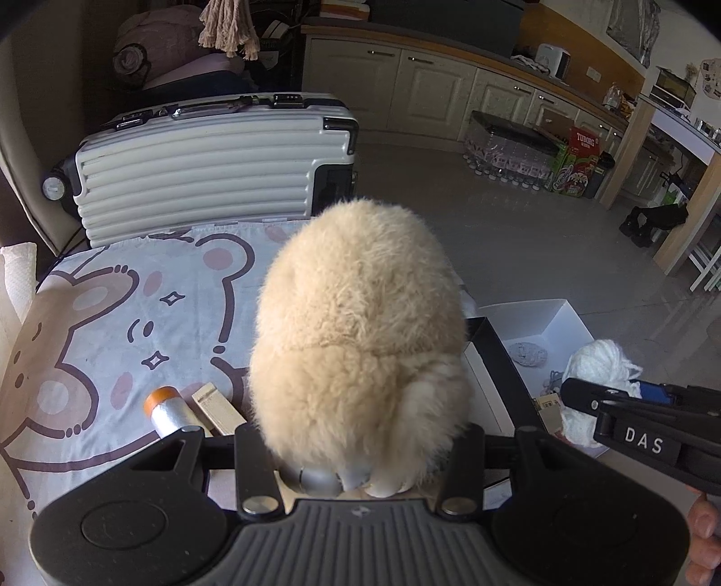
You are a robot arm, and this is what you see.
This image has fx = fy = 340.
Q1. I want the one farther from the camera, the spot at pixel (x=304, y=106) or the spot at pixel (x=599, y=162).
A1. The spot at pixel (x=599, y=162).

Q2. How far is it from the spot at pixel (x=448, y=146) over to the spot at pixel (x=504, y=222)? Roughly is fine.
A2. About 585 mm.

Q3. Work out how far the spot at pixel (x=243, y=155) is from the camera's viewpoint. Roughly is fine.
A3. About 443 mm.

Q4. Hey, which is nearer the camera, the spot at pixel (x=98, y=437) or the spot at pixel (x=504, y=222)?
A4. The spot at pixel (x=98, y=437).

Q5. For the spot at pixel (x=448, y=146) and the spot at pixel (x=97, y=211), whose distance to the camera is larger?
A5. The spot at pixel (x=448, y=146).

